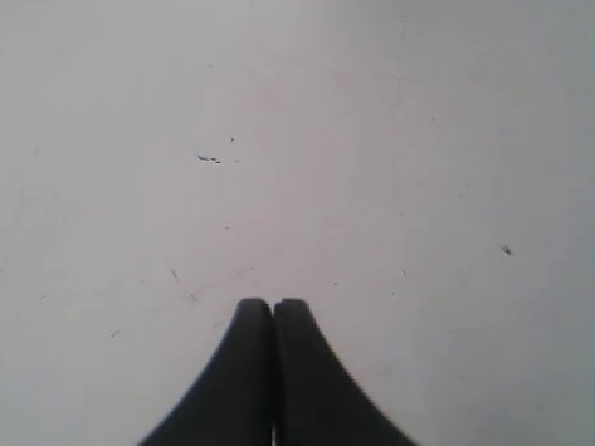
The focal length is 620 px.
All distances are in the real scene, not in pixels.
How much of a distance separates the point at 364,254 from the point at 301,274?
2.8 centimetres

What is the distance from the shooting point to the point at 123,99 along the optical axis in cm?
36.4

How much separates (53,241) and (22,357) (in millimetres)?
62

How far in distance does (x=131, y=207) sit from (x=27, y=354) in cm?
8.3

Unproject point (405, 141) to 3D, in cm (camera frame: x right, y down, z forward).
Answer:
(5.2, -4.0, 30.0)

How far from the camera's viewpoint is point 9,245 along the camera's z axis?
304 millimetres

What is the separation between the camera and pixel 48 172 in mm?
334

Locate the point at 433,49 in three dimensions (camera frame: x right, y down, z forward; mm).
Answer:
(75, -96, 341)

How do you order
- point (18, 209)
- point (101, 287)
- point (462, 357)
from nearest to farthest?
point (462, 357) < point (101, 287) < point (18, 209)

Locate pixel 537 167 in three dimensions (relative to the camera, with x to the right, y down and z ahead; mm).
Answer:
(104, -24, 276)

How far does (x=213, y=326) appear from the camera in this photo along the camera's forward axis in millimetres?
253

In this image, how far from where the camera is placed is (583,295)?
0.234 m

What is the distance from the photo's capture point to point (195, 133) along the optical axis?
13.10 inches

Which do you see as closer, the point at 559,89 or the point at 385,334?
the point at 385,334

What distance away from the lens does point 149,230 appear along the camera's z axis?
293 millimetres

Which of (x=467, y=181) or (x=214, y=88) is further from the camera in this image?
(x=214, y=88)

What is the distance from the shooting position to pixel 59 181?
0.328m

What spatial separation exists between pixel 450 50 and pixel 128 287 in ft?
0.688

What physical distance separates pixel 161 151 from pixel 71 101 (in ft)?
0.293

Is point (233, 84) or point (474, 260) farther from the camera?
point (233, 84)

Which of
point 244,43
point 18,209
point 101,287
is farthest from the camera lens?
point 244,43

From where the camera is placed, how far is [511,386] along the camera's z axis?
21.8 cm

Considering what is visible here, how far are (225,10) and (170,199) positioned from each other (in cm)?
16.8
